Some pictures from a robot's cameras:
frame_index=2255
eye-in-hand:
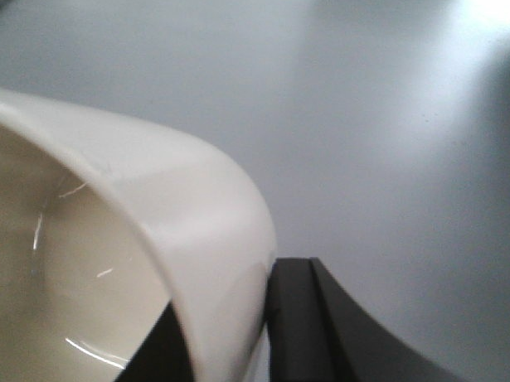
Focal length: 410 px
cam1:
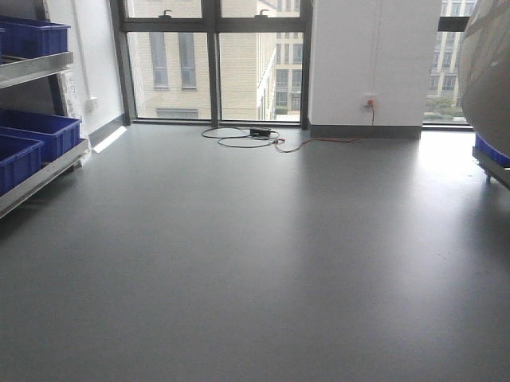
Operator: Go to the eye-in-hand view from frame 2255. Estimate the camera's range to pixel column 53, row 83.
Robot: 1.61 m.
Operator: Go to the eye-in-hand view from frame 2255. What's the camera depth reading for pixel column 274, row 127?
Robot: 1.47 m.
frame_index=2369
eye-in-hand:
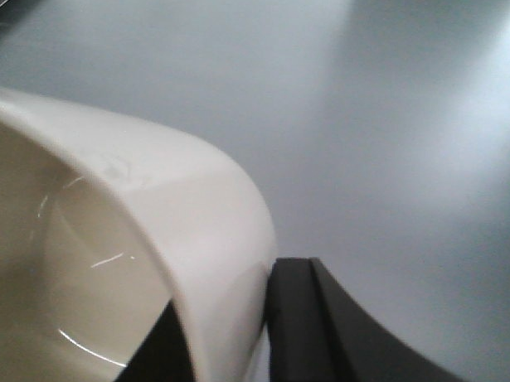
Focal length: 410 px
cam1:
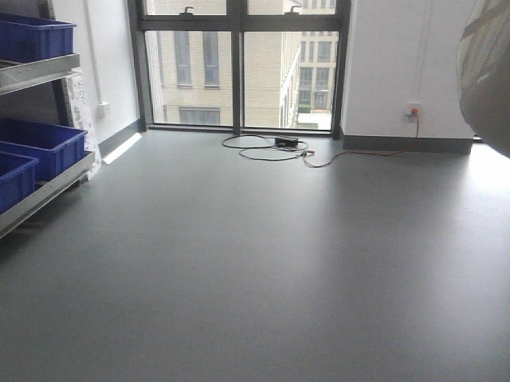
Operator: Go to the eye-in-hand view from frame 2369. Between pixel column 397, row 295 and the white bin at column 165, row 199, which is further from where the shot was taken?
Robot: Pixel column 397, row 295.
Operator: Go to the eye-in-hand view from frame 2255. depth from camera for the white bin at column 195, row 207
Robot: 0.09 m.
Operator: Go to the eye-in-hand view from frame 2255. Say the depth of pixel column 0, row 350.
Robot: 0.14 m.
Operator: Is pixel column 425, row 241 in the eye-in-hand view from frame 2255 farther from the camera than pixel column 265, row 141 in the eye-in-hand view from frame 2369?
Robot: No.
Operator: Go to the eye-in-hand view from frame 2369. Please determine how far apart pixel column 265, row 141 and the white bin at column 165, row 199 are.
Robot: 1.36 m.
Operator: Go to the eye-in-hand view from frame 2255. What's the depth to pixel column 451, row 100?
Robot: 1.55 m.
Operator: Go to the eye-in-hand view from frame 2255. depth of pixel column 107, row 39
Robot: 1.77 m.
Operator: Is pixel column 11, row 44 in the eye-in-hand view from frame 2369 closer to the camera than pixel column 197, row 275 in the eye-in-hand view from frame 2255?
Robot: No.
